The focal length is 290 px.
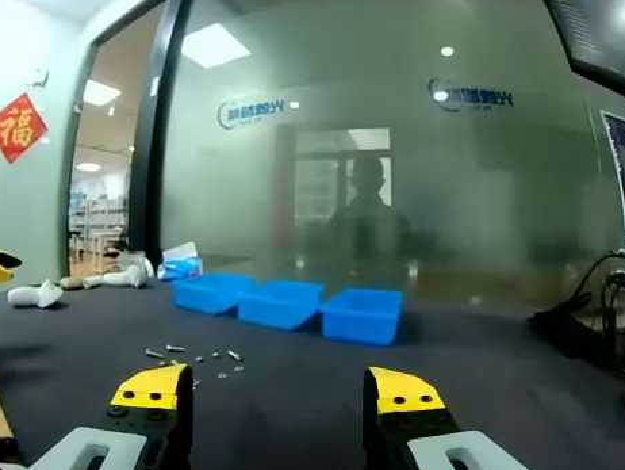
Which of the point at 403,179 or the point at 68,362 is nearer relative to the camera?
the point at 68,362

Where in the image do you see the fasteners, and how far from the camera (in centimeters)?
(198, 359), 31.7 centimeters

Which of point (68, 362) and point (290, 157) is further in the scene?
point (290, 157)

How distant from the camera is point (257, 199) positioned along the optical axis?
814mm

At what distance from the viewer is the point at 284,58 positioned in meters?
0.77

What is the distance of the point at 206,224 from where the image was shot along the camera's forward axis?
882mm

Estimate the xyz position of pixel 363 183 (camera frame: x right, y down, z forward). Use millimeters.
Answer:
(129, -129, 710)

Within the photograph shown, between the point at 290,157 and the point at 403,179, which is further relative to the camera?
the point at 290,157

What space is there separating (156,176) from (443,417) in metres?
1.11

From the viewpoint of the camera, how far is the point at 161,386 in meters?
0.07

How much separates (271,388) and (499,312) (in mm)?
532

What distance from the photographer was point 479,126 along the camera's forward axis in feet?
1.96

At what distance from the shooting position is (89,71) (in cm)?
127.6

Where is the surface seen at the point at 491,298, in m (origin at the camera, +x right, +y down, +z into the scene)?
(0.449, 0.154, 0.600)

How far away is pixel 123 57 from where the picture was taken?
1169 millimetres

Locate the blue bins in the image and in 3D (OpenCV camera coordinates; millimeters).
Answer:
(290,302), at (-35, 111, 461)

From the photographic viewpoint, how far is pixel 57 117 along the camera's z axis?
1.13m

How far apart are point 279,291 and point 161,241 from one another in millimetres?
602

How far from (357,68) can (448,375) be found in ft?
2.46
